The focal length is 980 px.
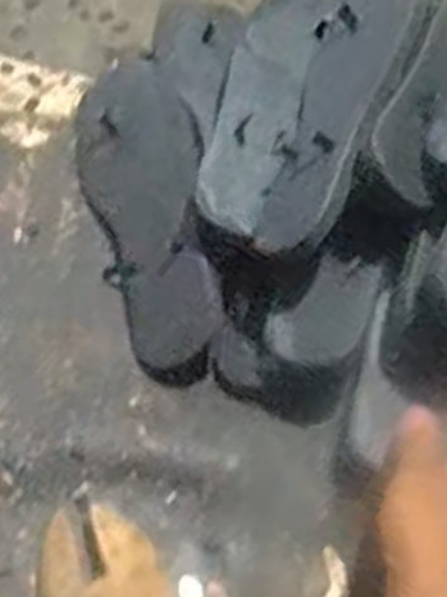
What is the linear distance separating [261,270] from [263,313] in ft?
0.094

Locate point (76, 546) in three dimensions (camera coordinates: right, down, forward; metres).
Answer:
(-0.089, 0.151, 0.588)

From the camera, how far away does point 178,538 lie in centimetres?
62.6

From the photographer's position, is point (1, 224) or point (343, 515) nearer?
point (343, 515)

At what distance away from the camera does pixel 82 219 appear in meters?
0.758

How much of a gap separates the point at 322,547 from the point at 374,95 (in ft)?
0.954

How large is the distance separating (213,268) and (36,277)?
0.464 feet

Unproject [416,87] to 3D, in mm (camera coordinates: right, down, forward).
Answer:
(123, -134, 648)

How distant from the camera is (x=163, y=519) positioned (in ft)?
2.069

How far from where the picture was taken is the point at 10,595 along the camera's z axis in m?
0.604

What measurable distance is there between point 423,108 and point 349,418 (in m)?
0.203

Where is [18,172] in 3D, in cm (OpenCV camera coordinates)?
(-16.4, -10.1, 78.4)

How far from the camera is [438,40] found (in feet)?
2.192

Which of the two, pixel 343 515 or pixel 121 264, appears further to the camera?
pixel 121 264

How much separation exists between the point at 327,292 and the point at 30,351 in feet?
0.694

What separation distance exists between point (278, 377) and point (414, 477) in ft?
0.513

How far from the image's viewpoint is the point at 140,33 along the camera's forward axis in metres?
0.896

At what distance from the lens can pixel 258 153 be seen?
2.248 ft

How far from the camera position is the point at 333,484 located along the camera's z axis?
25.32 inches

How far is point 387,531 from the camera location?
0.520 metres

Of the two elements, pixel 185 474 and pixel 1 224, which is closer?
pixel 185 474
